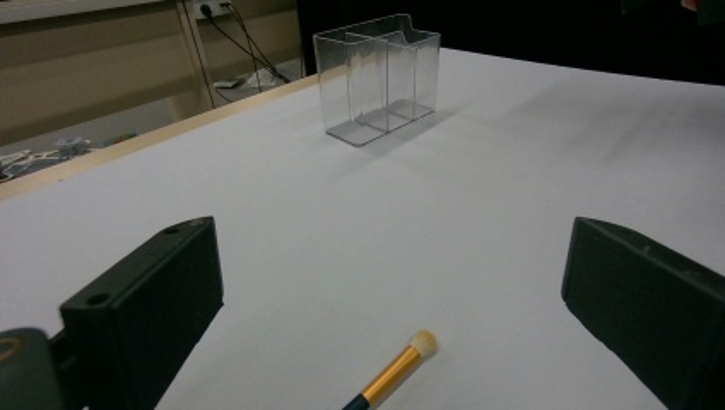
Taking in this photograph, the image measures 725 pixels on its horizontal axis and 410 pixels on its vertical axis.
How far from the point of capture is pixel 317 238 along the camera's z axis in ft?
0.877

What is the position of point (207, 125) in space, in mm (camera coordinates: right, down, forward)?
(-185, -94, 445)

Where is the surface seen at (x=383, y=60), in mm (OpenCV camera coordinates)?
(22, -133, 344)

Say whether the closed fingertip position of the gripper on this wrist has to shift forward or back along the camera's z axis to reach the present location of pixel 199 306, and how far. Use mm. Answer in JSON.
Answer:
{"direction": "back", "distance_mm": 32}

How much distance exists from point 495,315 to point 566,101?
35.4 cm

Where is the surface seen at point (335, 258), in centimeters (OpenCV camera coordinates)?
(-1.7, 3.7, 24.9)

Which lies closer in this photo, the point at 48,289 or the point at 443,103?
the point at 48,289

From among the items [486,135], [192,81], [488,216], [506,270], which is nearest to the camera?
[506,270]

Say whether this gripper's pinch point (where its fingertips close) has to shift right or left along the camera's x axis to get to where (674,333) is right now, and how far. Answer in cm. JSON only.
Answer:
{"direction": "right", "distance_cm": 4.1}

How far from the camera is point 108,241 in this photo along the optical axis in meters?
0.276

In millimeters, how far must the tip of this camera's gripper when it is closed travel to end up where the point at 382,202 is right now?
186

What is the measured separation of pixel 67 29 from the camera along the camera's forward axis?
1.253 metres

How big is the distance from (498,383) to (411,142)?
0.254 metres

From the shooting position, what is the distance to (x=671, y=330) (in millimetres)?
61

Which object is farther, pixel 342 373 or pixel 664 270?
pixel 342 373

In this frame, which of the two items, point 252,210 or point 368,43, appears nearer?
point 252,210

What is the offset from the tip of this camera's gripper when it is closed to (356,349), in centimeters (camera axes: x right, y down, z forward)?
(-1.3, 7.0, 8.1)

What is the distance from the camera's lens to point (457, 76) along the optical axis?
1.795ft

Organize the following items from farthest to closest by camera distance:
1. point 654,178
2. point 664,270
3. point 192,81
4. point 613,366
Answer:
point 192,81, point 654,178, point 613,366, point 664,270

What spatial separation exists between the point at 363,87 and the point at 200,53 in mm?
1330

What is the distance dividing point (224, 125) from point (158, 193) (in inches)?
5.65

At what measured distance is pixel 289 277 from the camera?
237 millimetres

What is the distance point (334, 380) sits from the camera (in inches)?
7.09

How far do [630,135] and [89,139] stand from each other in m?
2.316

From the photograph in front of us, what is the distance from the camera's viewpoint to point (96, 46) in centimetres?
132.9

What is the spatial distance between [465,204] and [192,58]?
4.837 ft

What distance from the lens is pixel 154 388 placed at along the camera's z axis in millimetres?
66
